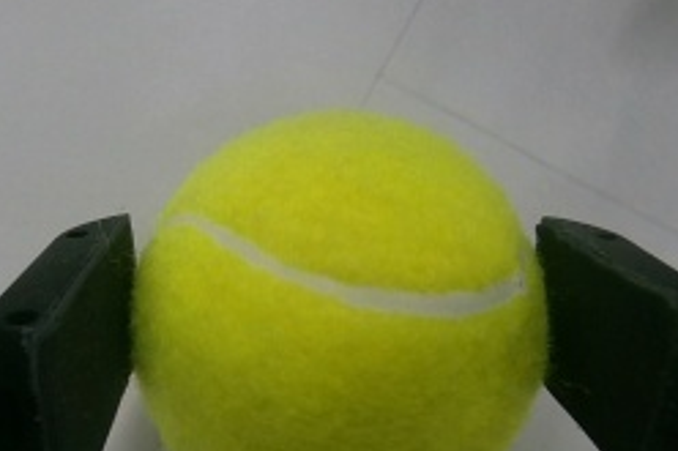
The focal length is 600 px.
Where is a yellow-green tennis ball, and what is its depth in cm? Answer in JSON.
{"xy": [340, 293], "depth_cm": 7.1}
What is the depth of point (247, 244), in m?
0.07
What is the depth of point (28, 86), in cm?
14.0
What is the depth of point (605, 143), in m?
0.15
